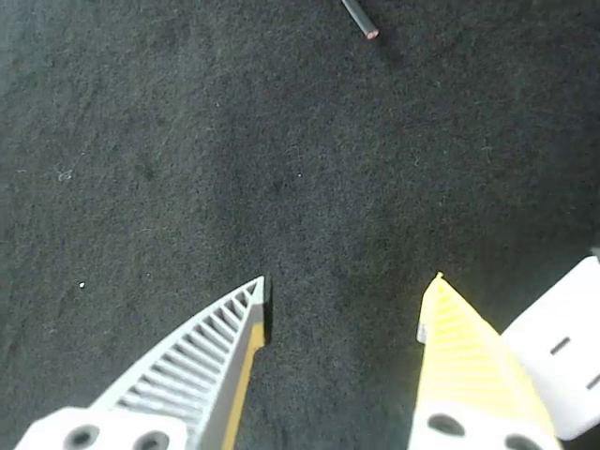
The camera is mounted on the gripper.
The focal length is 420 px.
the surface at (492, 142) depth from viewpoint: 144 millimetres.
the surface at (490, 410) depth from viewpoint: 84 millimetres.
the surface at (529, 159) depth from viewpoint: 139 millimetres.
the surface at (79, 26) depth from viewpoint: 215 millimetres.
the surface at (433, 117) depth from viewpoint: 152 millimetres.
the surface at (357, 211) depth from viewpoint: 154 millimetres.
